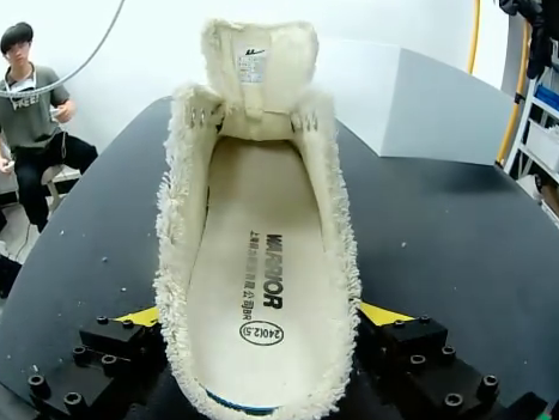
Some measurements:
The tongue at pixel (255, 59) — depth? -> 16.0 cm.
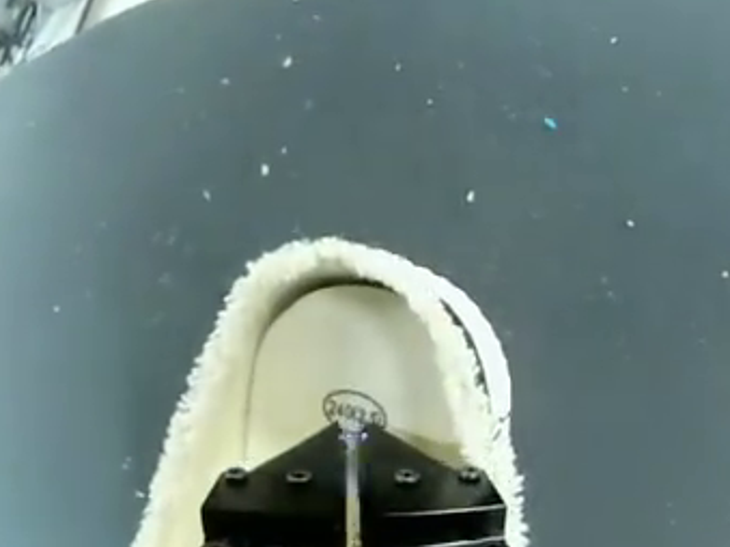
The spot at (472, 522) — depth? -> 7.4 cm.
